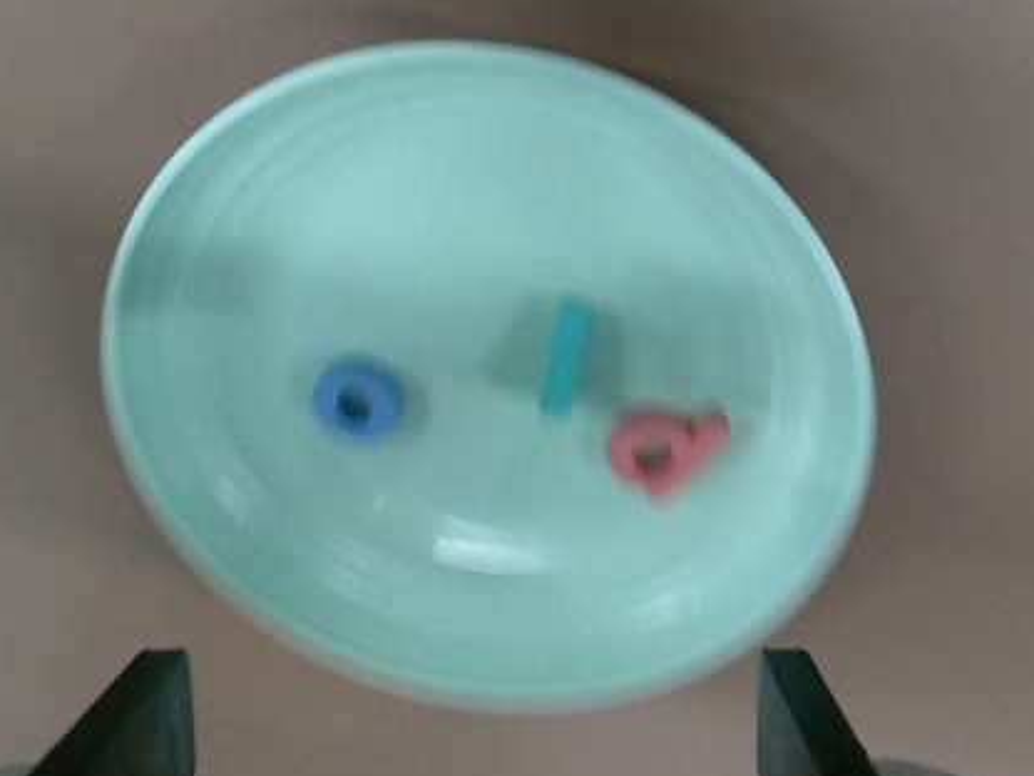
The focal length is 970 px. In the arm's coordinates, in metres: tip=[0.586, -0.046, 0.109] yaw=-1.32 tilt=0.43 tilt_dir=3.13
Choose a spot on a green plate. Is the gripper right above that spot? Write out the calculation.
Green plate: pixel (401, 207)
Going straight down, the gripper lands at: (546, 344)
Gap right in the image ≈ -0.037 m
Gap up in the image ≈ 0.038 m
Image right, in the arm's axes = (cos(yaw), sin(yaw)) = (cos(-1.32), sin(-1.32)) = (0.248, -0.969)
Image up, in the arm's axes = (-sin(yaw), cos(yaw)) = (0.969, 0.248)
Move = gap right × image right + gap up × image up = -0.037 × (0.248, -0.969) + 0.038 × (0.969, 0.248) = (0.028, 0.045) m
New position = tip + move = (0.586, -0.046) + (0.028, 0.045) = (0.614, -0.001) m
Distance to move = √(0.028² + 0.045²) = 0.053 m
Lined up (within 0.02 m)? 0.053 ≥ 0.02, so no
